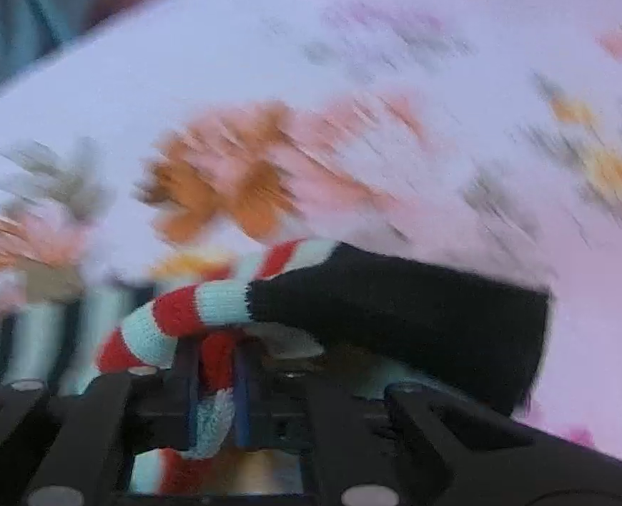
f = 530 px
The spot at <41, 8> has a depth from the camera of 1.09 meters.
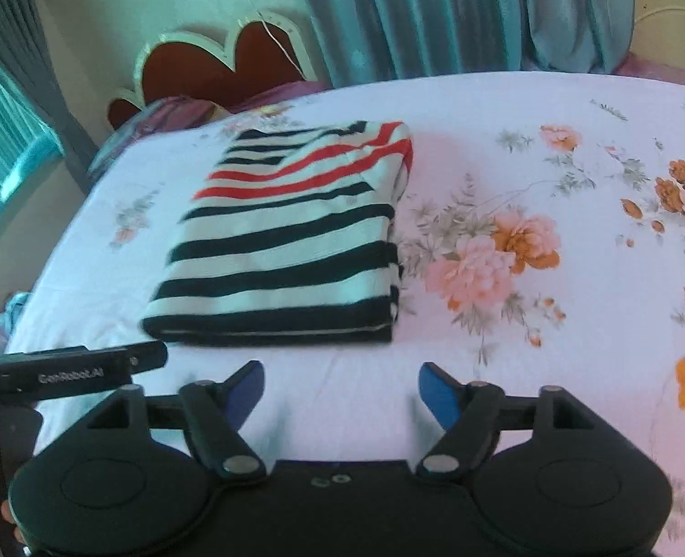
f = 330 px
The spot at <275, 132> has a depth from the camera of 0.44 meters.
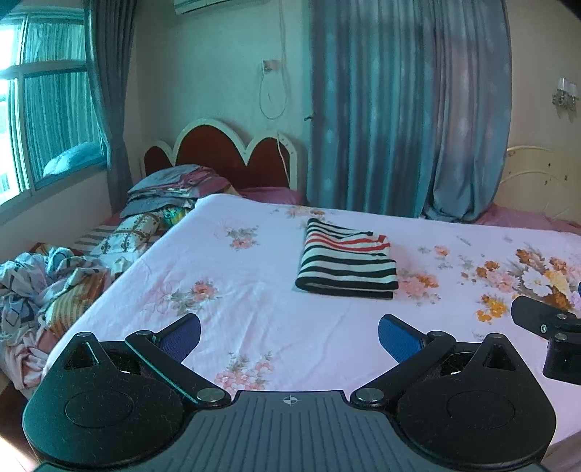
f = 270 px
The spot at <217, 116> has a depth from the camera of 1.84 meters.
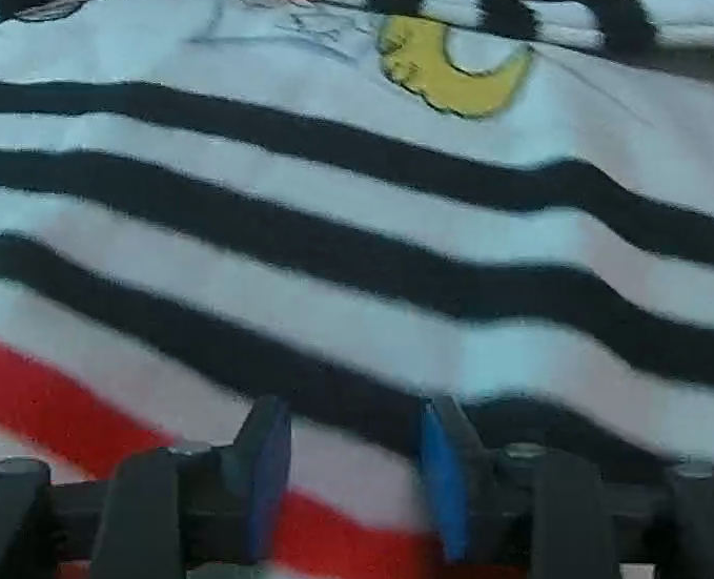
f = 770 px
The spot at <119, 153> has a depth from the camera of 0.20 meters.
